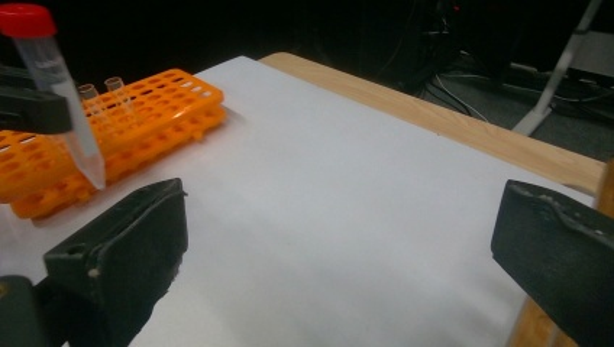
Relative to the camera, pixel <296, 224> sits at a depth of 0.292 metres.
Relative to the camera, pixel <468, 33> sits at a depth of 1.793 metres.
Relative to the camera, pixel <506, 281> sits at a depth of 0.241 metres.
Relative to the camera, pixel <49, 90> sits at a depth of 0.176 metres.
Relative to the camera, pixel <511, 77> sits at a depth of 1.744 metres.
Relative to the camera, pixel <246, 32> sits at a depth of 1.329 metres.
